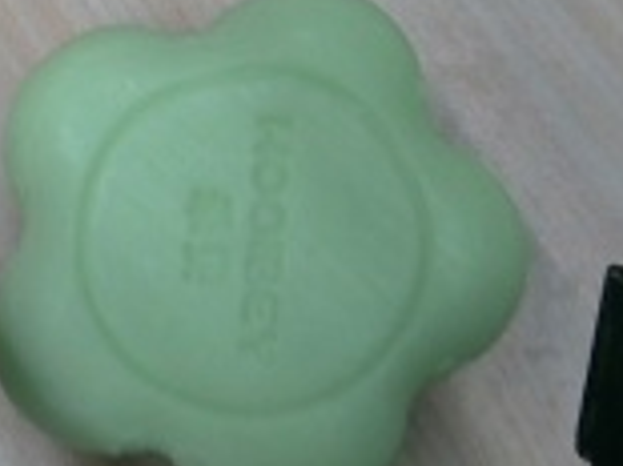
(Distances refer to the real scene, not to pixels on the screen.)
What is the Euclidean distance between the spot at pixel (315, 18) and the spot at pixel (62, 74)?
Roughly 0.031m.
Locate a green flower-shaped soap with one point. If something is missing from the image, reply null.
(259, 255)
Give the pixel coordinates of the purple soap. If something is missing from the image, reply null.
null
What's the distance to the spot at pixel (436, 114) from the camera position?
Roughly 0.138m.
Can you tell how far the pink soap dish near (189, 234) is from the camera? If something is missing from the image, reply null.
null
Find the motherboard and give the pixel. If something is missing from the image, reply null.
null
